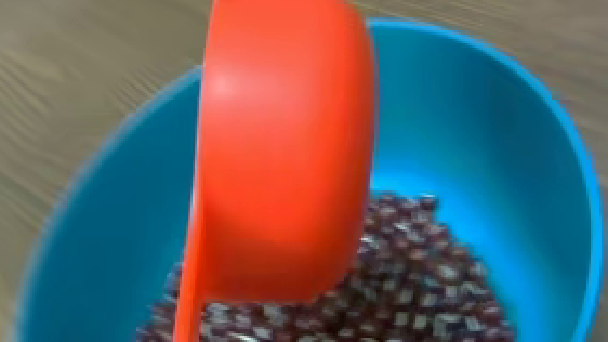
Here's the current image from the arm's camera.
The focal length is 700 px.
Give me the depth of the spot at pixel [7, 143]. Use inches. 18.2 in
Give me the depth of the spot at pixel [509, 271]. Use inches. 8.9 in
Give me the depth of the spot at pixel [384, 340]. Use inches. 8.7 in
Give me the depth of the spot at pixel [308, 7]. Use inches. 5.0 in
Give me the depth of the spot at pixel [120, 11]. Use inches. 20.1 in
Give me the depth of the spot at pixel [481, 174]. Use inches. 9.2 in
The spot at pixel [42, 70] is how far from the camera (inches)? 19.9 in
